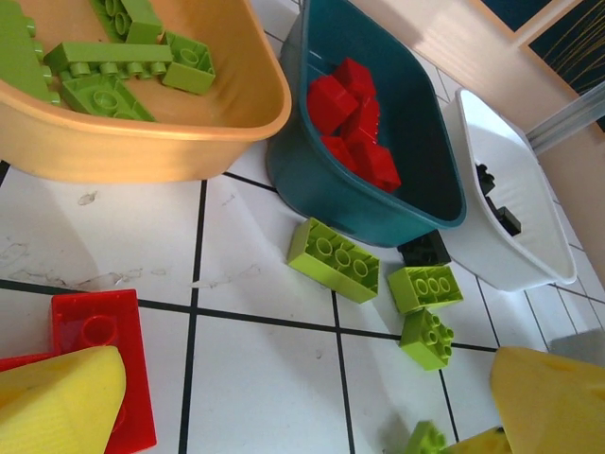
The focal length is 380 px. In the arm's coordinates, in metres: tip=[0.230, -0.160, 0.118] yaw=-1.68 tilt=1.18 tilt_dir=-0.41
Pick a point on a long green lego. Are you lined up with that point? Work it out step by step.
Long green lego: at (322, 254)
Spot straight below the gripper: (161, 420)
Gap right in the picture ≈ 0.076 m
Gap up in the picture ≈ 0.102 m
Picture right, in the arm's axes = (cos(yaw), sin(yaw)) = (cos(-1.68), sin(-1.68)) = (-0.109, -0.994)
Picture up, in the arm's axes = (-sin(yaw), cos(yaw)) = (0.994, -0.109)
Move = gap right * picture right + gap up * picture up = 0.076 * (-0.109, -0.994) + 0.102 * (0.994, -0.109) = (0.093, -0.087) m
New position = tip + move = (0.230, -0.160) + (0.093, -0.087) = (0.323, -0.247) m
Distance to move = sqrt(0.093^2 + (-0.087)^2) = 0.127 m
Lined up (within 0.02 m)? 0.127 >= 0.02, so no
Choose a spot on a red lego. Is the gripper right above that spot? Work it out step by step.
Red lego: at (352, 75)
Spot straight below the gripper: (161, 420)
Gap right in the picture ≈ 0.105 m
Gap up in the picture ≈ 0.310 m
Picture right, in the arm's axes = (cos(yaw), sin(yaw)) = (cos(-1.68), sin(-1.68)) = (-0.109, -0.994)
Picture up, in the arm's axes = (-sin(yaw), cos(yaw)) = (0.994, -0.109)
Move = gap right * picture right + gap up * picture up = 0.105 * (-0.109, -0.994) + 0.310 * (0.994, -0.109) = (0.297, -0.138) m
New position = tip + move = (0.230, -0.160) + (0.297, -0.138) = (0.527, -0.298) m
Distance to move = sqrt(0.297^2 + (-0.138)^2) = 0.327 m
Lined up (within 0.02 m)? 0.327 >= 0.02, so no
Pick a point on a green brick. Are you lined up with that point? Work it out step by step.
Green brick: at (427, 338)
Spot straight below the gripper: (161, 420)
Gap right in the picture ≈ 0.167 m
Gap up in the picture ≈ 0.065 m
Picture right, in the arm's axes = (cos(yaw), sin(yaw)) = (cos(-1.68), sin(-1.68)) = (-0.109, -0.994)
Picture up, in the arm's axes = (-sin(yaw), cos(yaw)) = (0.994, -0.109)
Move = gap right * picture right + gap up * picture up = 0.167 * (-0.109, -0.994) + 0.065 * (0.994, -0.109) = (0.046, -0.173) m
New position = tip + move = (0.230, -0.160) + (0.046, -0.173) = (0.276, -0.333) m
Distance to move = sqrt(0.046^2 + (-0.173)^2) = 0.179 m
Lined up (within 0.02 m)? 0.179 >= 0.02, so no
